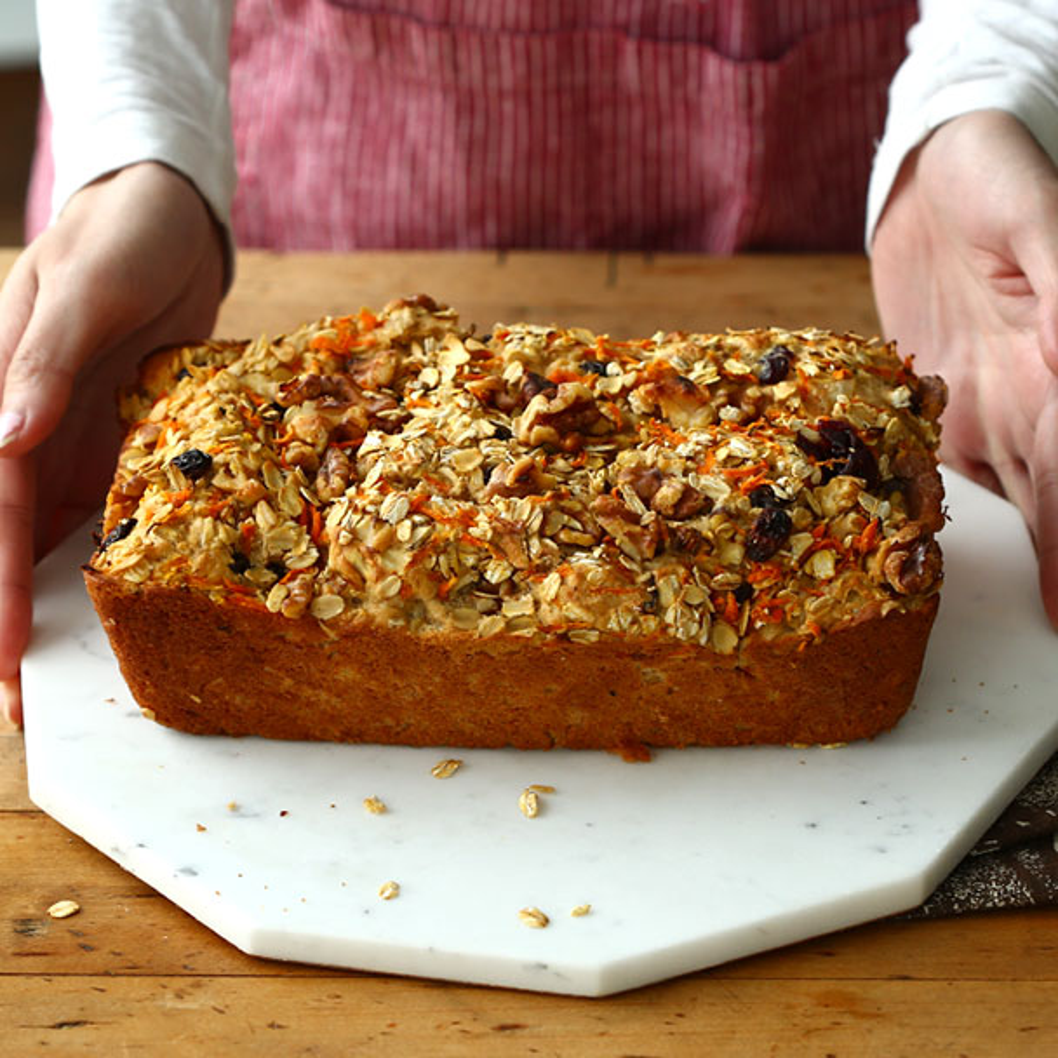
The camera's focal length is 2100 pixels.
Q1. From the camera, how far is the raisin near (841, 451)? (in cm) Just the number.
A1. 54.7

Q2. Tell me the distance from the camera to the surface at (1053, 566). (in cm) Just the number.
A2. 58.8

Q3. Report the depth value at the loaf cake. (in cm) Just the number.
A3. 52.6

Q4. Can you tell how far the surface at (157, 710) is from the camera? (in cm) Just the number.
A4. 55.1

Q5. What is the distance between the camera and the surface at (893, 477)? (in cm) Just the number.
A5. 55.5

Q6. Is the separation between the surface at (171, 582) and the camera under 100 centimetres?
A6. Yes

